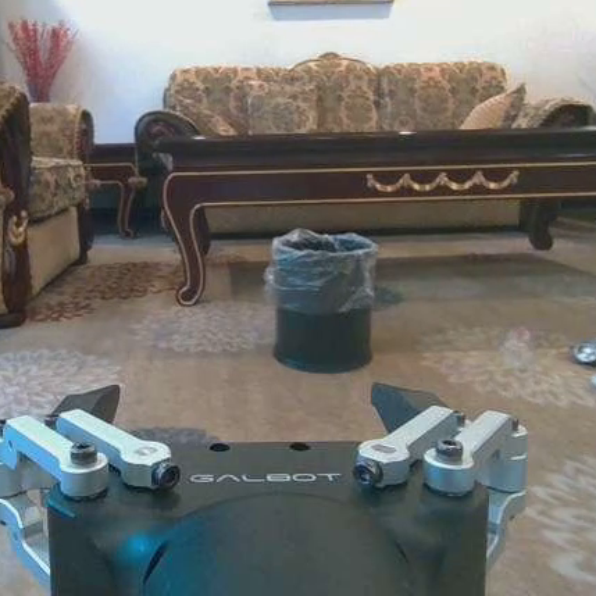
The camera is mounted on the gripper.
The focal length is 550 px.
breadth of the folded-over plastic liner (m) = 0.22
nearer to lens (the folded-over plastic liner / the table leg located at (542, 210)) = folded-over plastic liner
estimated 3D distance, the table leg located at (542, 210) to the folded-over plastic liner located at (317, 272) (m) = 1.71
